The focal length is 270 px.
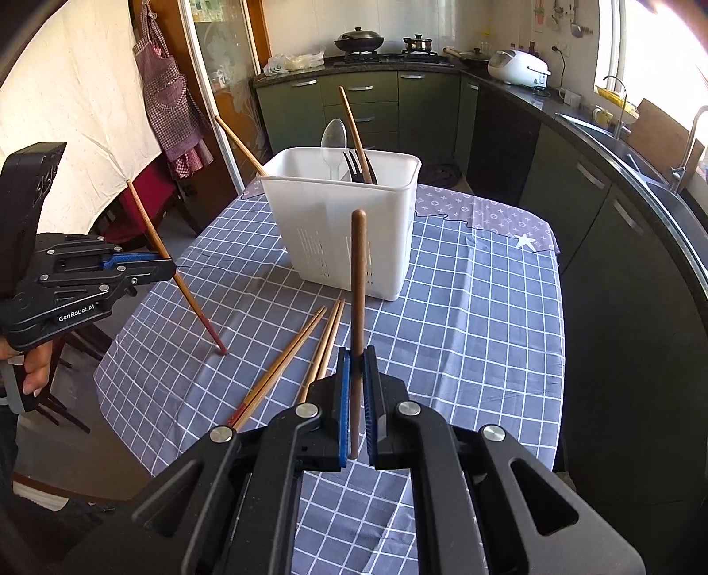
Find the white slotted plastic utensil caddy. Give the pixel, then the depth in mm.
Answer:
[325,225], 246 mm

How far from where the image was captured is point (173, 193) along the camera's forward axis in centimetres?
124.0

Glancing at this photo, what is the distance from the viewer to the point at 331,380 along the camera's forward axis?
10.0cm

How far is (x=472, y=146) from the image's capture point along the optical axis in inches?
52.30

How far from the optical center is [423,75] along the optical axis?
1206 mm

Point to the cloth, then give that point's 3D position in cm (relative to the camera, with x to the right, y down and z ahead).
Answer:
[465, 318], at (13.0, 3.0, 29.2)

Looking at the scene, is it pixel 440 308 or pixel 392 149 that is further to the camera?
pixel 392 149

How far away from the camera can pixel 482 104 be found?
1051 mm

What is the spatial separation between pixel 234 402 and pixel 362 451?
0.144 m

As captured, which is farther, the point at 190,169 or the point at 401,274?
the point at 190,169

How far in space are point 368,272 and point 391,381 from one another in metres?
0.194

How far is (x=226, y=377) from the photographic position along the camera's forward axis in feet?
0.905

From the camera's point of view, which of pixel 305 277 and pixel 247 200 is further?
pixel 247 200

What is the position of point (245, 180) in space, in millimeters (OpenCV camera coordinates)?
(-585, -615, 1340)

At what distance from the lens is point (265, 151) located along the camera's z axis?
62.54 inches

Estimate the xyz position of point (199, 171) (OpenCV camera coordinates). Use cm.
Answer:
(-81.0, -64.3, 118.8)

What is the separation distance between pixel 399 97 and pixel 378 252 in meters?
1.613

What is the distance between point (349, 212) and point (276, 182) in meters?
0.071

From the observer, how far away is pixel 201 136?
39.63 inches
